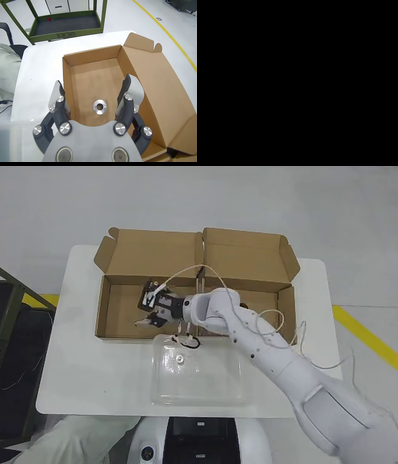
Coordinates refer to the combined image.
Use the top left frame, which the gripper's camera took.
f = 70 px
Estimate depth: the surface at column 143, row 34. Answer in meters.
Around 1.249 meters.
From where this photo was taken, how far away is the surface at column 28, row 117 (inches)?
Looks like 9.3 inches.
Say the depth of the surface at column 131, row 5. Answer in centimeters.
It's 170.2 centimeters away.
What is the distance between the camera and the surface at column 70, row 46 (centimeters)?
The depth is 35.2 centimeters.
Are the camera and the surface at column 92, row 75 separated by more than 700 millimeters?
no
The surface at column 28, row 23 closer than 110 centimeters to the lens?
no
